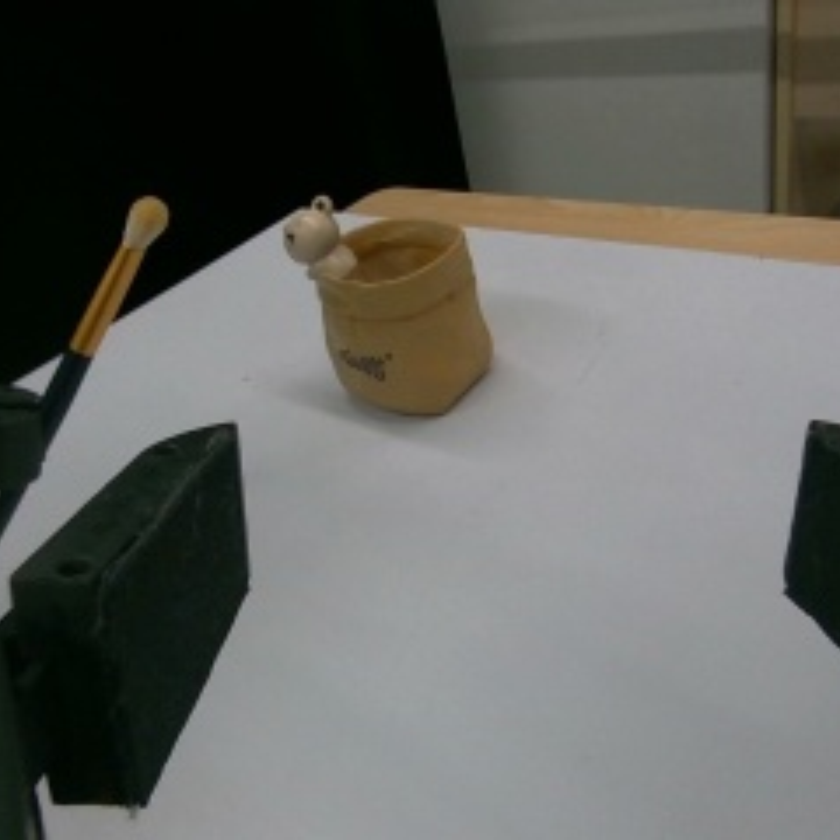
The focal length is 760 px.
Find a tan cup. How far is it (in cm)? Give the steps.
Location: (407, 334)
Opposite edges: (328, 337), (477, 300)
Size in pixels = √((477 - 328)² + (337 - 300)²) = 154 px
Physical size ≈ 7.5 cm
Distance from the camera = focal length × physical size / size in pixels = 760 × 7.5 / 154 = 37.0 cm
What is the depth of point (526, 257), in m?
0.493
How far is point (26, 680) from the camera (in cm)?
6.3
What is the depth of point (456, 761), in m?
0.231
